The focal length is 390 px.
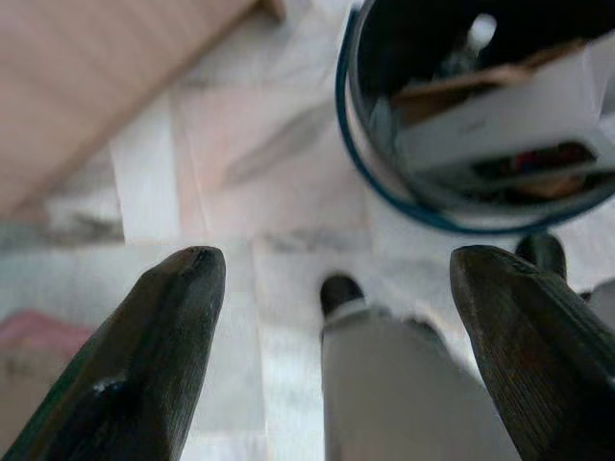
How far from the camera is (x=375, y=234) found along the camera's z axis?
0.63m

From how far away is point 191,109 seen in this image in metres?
0.68

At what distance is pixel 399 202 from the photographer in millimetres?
444

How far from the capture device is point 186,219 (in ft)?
2.17

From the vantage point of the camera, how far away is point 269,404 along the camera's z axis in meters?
0.61

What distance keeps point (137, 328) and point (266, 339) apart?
586mm

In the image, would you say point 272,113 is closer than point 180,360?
No

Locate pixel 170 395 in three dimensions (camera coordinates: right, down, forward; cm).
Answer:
(-2.3, 2.8, 6.4)

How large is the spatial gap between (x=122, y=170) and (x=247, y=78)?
27.1 centimetres

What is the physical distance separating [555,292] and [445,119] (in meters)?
0.41

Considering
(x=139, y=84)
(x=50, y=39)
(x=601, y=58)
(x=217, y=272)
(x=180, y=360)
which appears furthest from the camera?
(x=139, y=84)

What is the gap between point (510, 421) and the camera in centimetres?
7.4

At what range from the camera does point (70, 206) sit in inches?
26.59

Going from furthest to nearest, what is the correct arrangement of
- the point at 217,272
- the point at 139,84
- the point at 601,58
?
the point at 139,84, the point at 601,58, the point at 217,272

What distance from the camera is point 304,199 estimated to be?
0.65 meters

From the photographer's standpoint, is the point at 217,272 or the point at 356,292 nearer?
the point at 217,272

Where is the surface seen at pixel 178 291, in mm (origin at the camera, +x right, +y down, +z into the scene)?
(-24, 12, 70)

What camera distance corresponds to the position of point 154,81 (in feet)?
1.93

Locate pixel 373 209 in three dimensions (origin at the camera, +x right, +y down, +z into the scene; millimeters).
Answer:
(102, -29, 632)

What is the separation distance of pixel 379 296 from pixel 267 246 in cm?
19.8

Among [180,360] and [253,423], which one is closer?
[180,360]

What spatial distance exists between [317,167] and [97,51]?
13.58 inches

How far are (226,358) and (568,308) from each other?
24.39 inches
